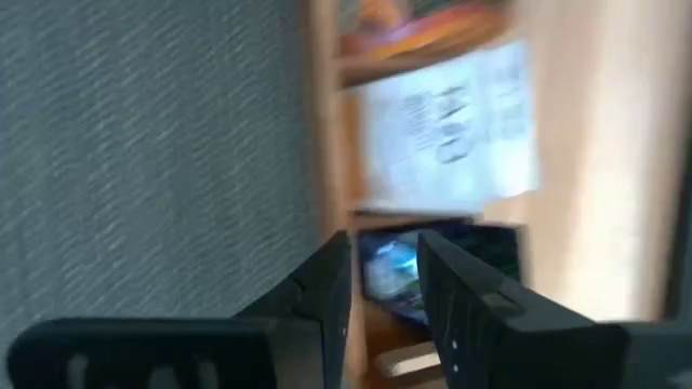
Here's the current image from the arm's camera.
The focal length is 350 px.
farther from viewpoint the spot at (492, 323) vs the spot at (245, 275) ... the spot at (245, 275)
the spot at (190, 252) camera distance ... 8 in
camera distance the spot at (78, 17) minus the spot at (194, 349) ... 5 in
the spot at (636, 235) observed depth ... 11 in
the spot at (274, 246) camera distance ... 8 in
